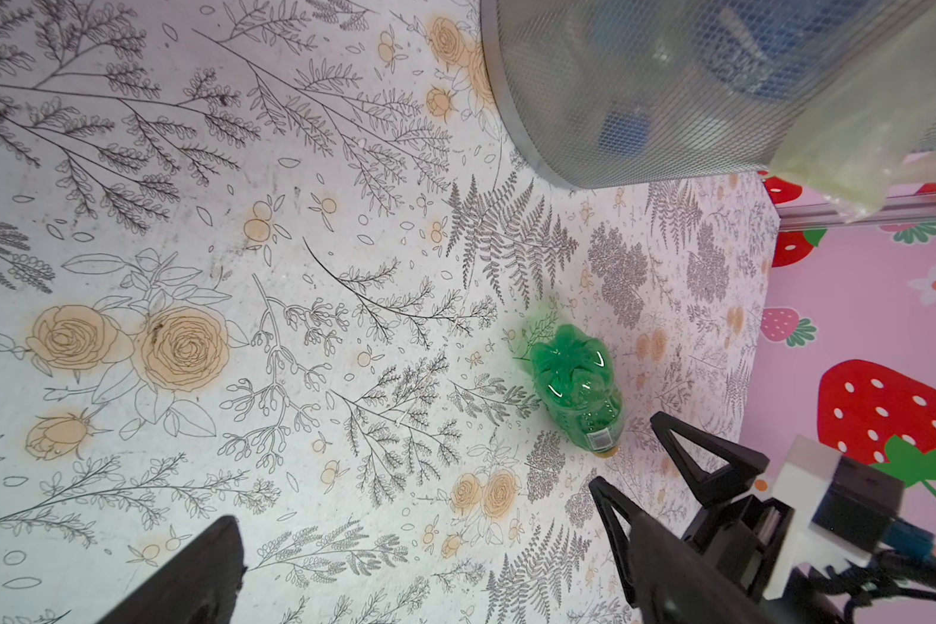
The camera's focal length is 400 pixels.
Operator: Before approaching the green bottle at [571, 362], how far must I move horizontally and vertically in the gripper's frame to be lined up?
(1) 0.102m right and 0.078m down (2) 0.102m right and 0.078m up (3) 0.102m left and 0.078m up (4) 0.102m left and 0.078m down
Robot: (1)
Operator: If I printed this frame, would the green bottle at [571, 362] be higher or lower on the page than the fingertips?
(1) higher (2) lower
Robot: (1)
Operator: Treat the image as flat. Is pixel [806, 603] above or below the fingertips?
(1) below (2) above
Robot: (1)
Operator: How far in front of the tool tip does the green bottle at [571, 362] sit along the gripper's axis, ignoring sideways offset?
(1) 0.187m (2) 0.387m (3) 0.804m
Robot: (1)
